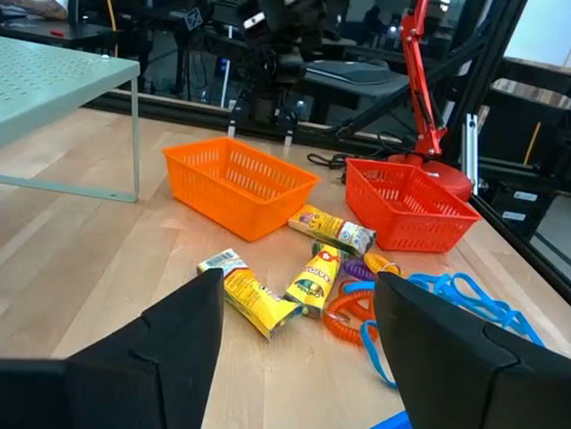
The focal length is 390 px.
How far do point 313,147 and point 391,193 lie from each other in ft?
0.860

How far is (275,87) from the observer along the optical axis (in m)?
0.701

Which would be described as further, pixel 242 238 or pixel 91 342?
pixel 242 238

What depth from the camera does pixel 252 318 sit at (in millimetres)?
313

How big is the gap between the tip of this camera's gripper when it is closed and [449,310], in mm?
42

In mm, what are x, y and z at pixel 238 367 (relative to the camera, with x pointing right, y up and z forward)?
(-36, -114, 284)

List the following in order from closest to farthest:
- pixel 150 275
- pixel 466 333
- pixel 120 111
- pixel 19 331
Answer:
pixel 466 333 < pixel 19 331 < pixel 150 275 < pixel 120 111

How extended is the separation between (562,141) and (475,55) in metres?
0.259

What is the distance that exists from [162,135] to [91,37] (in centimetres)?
174.4

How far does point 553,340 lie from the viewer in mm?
398

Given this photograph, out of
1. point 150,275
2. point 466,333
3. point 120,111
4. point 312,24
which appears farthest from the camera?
point 120,111

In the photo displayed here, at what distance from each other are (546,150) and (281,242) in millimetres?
677

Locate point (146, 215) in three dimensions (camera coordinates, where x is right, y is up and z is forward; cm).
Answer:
(-16.9, -0.1, 46.0)

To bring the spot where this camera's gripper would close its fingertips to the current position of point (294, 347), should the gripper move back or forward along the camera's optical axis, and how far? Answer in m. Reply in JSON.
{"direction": "forward", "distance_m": 0.207}

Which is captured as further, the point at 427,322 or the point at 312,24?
the point at 312,24

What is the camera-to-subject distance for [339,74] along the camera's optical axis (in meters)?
1.192

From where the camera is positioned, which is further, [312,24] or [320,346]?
[312,24]

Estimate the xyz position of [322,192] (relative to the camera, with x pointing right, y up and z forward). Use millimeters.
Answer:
(59, 35, 628)

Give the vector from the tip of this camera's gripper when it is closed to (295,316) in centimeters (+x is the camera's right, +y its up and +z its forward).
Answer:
(0.6, -7.0, 23.4)

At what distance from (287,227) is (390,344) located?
0.398 meters

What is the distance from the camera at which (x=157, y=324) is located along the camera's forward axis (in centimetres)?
7.0

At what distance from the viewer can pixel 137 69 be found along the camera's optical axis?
1.191ft

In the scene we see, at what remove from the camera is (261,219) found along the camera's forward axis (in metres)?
0.424

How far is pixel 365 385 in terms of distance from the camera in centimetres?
29.8

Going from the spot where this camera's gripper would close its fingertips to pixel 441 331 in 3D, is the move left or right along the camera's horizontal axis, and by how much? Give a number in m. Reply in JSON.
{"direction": "right", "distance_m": 0.027}

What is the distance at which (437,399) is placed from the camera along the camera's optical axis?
76 millimetres

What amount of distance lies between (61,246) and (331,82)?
37.47 inches
